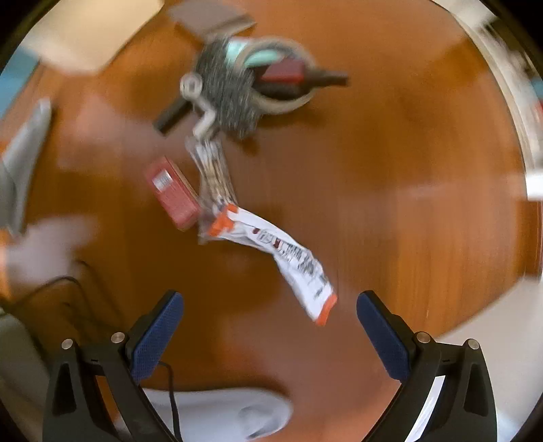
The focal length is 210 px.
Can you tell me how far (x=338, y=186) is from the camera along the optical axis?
0.23 m

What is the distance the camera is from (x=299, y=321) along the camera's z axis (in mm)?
243

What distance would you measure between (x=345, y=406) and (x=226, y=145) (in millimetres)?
446

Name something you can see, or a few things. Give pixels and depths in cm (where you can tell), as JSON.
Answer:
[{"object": "grey slipper", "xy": [231, 415]}, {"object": "pale ring", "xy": [273, 106]}, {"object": "crumpled white-and-orange plastic wrapper", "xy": [285, 253], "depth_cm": 20.6}, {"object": "clear printed wrapper", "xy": [212, 170]}, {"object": "small red cardboard box", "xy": [173, 192], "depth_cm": 20.0}]

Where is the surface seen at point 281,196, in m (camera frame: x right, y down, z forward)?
(0.012, -0.041, 0.233)

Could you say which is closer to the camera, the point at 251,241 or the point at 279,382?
the point at 251,241

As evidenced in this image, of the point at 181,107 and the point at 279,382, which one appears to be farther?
the point at 279,382

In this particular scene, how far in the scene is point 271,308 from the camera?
24.1cm

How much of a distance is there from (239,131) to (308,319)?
0.763 feet

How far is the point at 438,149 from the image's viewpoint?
0.746ft

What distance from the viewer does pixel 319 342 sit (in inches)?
9.65

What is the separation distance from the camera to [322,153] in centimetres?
23.0

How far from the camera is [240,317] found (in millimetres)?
242

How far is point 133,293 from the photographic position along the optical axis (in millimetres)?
240

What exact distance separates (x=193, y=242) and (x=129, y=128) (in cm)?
19.5

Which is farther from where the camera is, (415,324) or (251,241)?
(415,324)

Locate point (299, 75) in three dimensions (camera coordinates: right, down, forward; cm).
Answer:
(3.0, -16.7, 17.7)

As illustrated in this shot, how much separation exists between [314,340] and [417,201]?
0.23 meters
